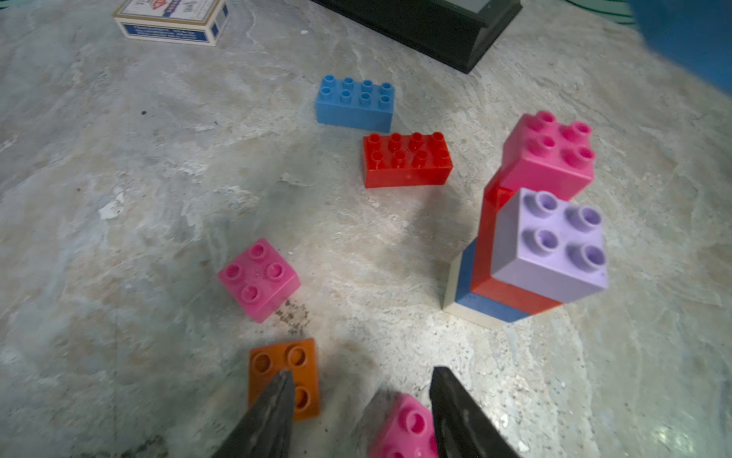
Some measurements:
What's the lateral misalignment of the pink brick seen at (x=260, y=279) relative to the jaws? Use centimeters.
Should be 5.5 cm left.

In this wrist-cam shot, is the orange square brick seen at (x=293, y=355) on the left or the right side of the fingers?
Left, no doubt.

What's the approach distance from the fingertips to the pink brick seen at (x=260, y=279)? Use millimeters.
About 51 mm.

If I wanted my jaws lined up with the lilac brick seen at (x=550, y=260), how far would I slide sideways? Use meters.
0.066 m right, approximately.

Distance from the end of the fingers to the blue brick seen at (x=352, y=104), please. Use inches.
7.3 in in a straight line.

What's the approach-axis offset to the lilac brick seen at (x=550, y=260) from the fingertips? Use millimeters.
Estimated 14 mm.

